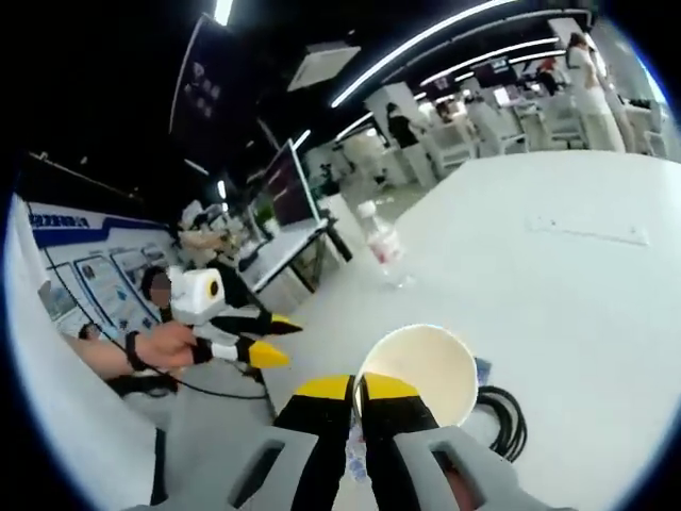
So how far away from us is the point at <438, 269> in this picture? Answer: around 41.9 cm
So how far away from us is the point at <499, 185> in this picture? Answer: around 55.6 cm
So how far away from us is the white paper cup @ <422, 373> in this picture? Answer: around 11.4 cm
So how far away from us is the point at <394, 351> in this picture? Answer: around 11.6 cm
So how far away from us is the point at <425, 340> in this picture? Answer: around 11.9 cm
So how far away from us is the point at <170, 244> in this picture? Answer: around 345.4 cm
